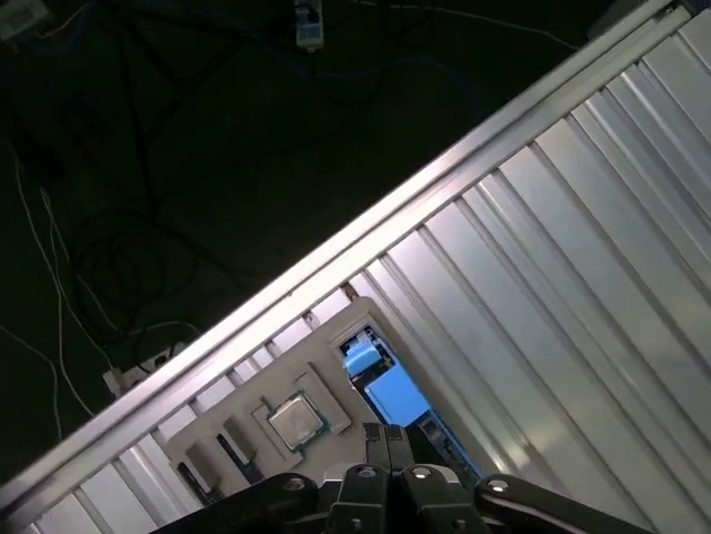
How far does pixel [270, 270] lie from the point of view of this shot? Use a full sentence.
Answer: In this image, the depth of pixel [270, 270] is roughly 1200 mm.
depth of pixel [60, 396]
Use a full sentence.
Answer: Pixel [60, 396] sits 1194 mm from the camera.
From the camera's point of view, is pixel [212, 498] more than 570 mm away? (Y/N)
Answer: N.
Next: pixel [550, 280] or pixel [167, 195], which is closer to the camera? Use a full sentence.
Answer: Out of pixel [550, 280] and pixel [167, 195], closest to the camera is pixel [550, 280].
What depth would a depth sensor at the camera report for pixel [122, 256]? Use a full sentence.
Answer: The distance between the camera and pixel [122, 256] comes out to 1204 mm.
How far does pixel [588, 476] lie from the point of view of this shot? Use a full sentence.
Answer: The z-distance from the camera to pixel [588, 476] is 364 mm.
Give an estimate of the distance between pixel [60, 396] and pixel [550, 280]. Use a full sentence.
Answer: The segment joining pixel [60, 396] and pixel [550, 280] has a length of 1320 mm.
